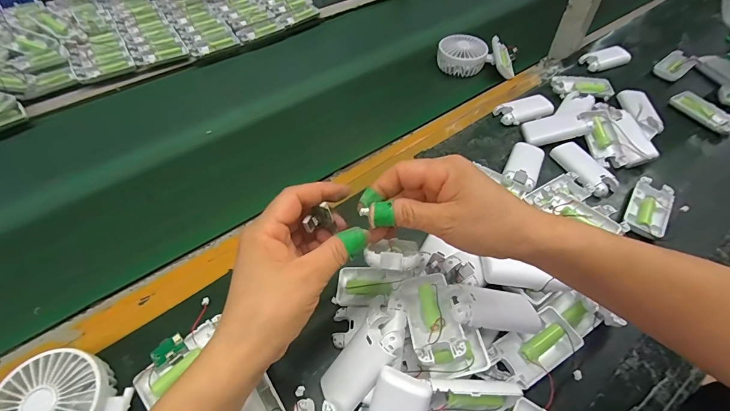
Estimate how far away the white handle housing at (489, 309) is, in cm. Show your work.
Edges: (450, 304), (541, 318)
Physical size ≈ 8.7 cm
Apparent size = √((541 − 450)² + (318 − 304)²) = 92 px
Focal length ≈ 360 px
Depth = focal length × physical size ÷ apparent size = 360 × 8.7 ÷ 92 = 34.0 cm
